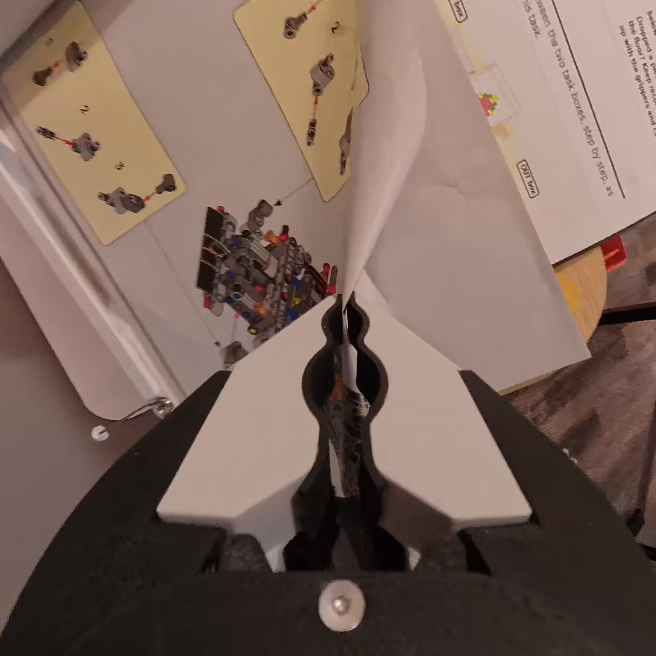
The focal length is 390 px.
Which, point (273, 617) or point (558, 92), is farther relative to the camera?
point (558, 92)

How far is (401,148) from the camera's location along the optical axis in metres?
0.136

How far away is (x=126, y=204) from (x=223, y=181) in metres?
0.050

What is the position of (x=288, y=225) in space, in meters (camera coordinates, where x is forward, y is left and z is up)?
(0.182, 0.017, 0.047)

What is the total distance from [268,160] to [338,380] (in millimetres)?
101

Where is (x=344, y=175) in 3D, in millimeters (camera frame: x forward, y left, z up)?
(172, -8, 66)

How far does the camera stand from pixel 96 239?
20.1 centimetres

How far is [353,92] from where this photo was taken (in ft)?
0.520

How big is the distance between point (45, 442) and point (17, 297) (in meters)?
0.121

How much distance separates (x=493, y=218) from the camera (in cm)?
16.6

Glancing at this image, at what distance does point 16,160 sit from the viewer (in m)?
0.195

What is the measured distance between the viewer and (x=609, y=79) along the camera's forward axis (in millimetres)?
157

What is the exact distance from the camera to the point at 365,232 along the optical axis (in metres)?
0.135

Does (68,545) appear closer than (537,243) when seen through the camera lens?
Yes

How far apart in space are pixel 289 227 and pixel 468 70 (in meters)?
0.097

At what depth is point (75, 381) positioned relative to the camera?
34.5 cm
